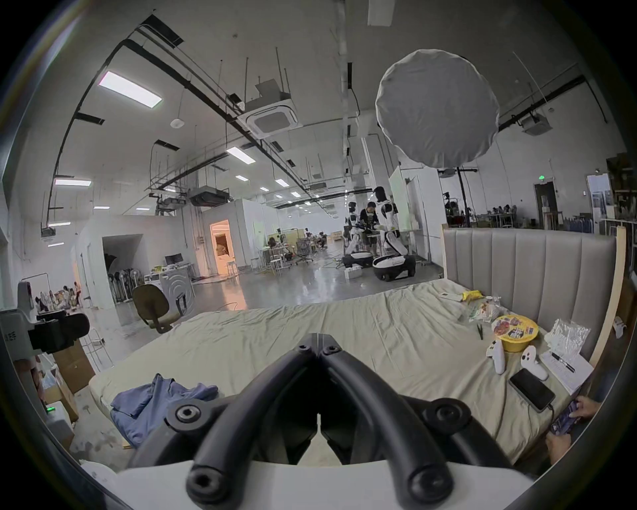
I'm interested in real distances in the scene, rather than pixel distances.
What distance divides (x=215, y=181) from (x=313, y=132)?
14.868 ft

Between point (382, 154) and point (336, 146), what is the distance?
2.51 metres

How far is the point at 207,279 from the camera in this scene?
6.43 m

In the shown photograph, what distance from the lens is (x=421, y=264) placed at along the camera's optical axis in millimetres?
3401

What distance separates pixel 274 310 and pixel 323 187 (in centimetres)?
755.1

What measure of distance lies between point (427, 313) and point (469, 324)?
0.746 ft

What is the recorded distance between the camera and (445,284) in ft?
3.41

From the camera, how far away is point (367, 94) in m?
4.41

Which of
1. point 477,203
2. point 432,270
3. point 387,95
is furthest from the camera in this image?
point 477,203

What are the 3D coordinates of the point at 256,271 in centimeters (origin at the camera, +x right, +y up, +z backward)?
(-227.1, -60.9, -666.2)

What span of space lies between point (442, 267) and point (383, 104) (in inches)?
110.80

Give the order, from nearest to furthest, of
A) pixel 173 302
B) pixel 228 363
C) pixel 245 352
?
pixel 228 363 < pixel 245 352 < pixel 173 302

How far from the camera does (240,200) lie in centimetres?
714.2

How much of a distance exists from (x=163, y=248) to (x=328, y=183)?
7598 mm

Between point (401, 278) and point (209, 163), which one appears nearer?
point (401, 278)

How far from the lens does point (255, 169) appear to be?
729.9cm

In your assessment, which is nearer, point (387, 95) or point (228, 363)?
point (228, 363)

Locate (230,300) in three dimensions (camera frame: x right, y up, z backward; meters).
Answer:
(-1.858, -0.962, -3.610)

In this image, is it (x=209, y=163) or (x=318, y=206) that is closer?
(x=209, y=163)

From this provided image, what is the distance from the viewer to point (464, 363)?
0.40 metres

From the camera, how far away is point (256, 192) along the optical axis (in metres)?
7.69

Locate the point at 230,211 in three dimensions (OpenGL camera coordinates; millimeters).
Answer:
(-3688, 1847, -7209)

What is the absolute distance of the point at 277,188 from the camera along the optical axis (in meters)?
7.81
